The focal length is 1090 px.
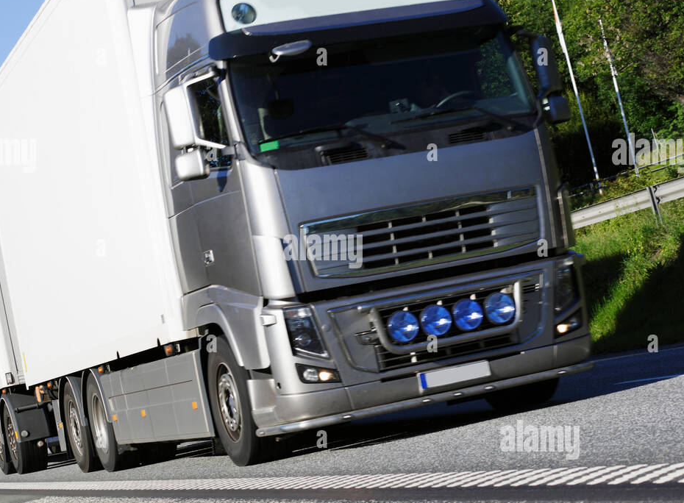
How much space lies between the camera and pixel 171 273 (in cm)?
922

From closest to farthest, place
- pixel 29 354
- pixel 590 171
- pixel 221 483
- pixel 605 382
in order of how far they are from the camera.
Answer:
pixel 221 483, pixel 605 382, pixel 29 354, pixel 590 171

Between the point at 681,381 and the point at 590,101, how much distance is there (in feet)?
221

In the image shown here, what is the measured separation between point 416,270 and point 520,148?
123cm

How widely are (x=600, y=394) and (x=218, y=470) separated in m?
3.21

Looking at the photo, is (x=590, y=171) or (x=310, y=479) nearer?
(x=310, y=479)

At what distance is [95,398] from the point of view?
1204 centimetres

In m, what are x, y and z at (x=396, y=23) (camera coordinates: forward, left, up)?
(8.27, -0.41, 1.71)

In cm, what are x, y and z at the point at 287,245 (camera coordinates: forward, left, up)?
(769, 38, 4)

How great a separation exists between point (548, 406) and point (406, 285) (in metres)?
1.89

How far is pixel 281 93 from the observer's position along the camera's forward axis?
26.3 feet

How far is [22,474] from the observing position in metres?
15.1

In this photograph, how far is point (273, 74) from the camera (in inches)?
316

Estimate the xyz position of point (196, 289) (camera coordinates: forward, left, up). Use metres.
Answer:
(8.80, 1.17, -0.31)

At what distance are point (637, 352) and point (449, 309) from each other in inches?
259

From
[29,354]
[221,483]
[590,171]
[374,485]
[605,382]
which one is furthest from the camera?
[590,171]

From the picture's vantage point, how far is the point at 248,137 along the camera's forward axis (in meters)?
7.87

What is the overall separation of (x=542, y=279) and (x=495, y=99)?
140cm

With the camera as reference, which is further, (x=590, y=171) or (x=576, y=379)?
(x=590, y=171)

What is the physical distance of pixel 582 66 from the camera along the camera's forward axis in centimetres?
7040

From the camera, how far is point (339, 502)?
5272 millimetres

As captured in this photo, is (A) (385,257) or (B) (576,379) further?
(B) (576,379)

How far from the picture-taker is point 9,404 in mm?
15247
